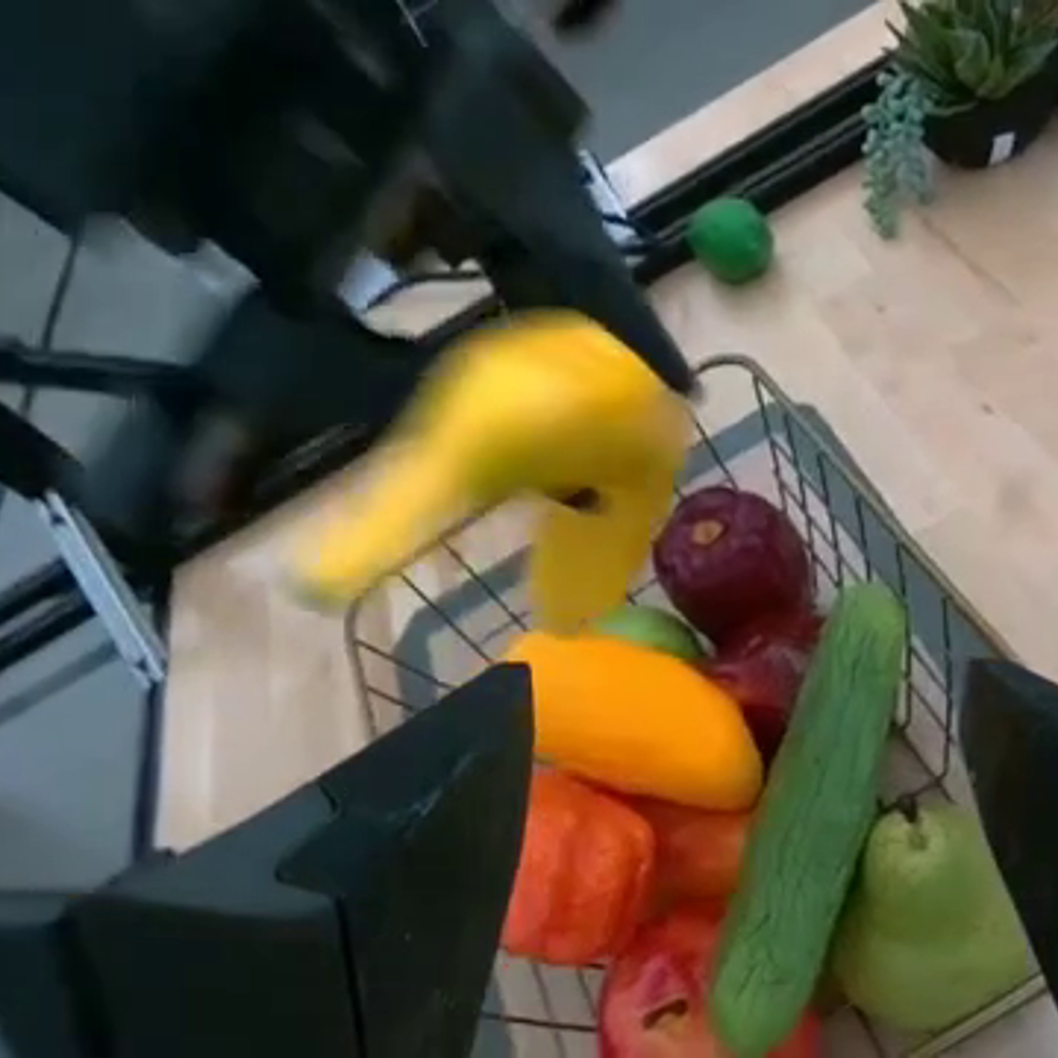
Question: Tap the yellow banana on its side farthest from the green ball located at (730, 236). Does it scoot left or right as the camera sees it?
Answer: Right

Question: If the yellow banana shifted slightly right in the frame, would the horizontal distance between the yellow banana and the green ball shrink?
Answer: Yes

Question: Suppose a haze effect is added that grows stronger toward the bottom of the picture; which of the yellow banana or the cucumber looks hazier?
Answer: The cucumber

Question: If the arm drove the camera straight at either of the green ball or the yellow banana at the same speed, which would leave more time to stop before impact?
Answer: The green ball

